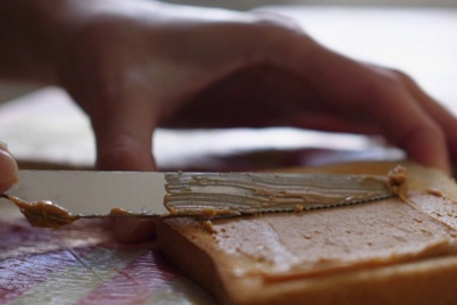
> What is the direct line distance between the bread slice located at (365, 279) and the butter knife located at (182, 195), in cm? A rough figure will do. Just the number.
8
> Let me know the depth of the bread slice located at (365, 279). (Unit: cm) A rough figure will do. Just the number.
34
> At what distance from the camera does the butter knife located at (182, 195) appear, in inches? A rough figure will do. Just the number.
15
